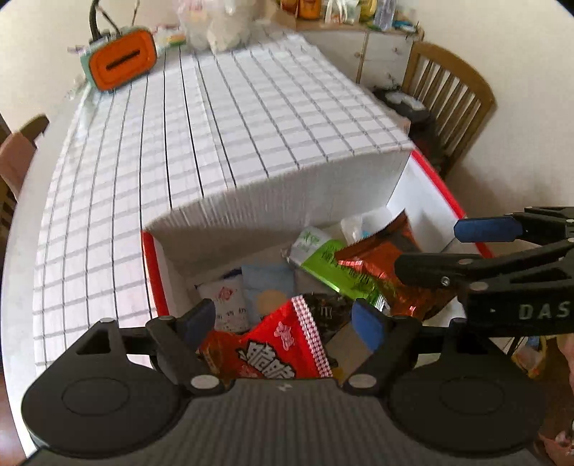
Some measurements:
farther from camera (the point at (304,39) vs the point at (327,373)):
The point at (304,39).
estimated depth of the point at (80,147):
42 cm.
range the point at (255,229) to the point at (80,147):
47 cm.
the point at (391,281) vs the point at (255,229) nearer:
The point at (391,281).
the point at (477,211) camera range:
92 cm.
